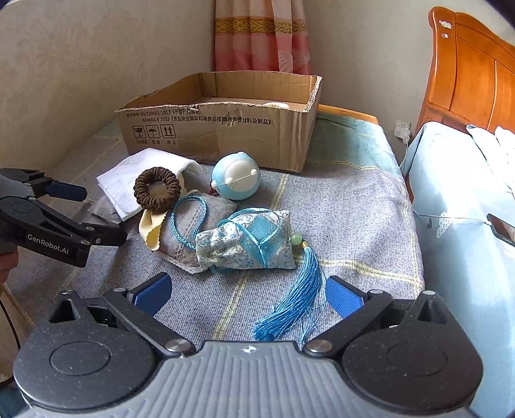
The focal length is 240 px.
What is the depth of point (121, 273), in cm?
18.2
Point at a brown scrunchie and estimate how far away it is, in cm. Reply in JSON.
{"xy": [157, 189], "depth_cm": 21.0}
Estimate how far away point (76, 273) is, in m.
0.180
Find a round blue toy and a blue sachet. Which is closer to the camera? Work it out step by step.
Round blue toy: pixel (236, 176), depth ≈ 21.1 cm
Blue sachet: pixel (248, 244), depth ≈ 17.1 cm
Depths: 17.1 < 21.1
Closer to the camera: blue sachet
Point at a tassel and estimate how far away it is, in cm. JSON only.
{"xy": [293, 309], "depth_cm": 15.2}
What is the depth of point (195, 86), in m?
0.428
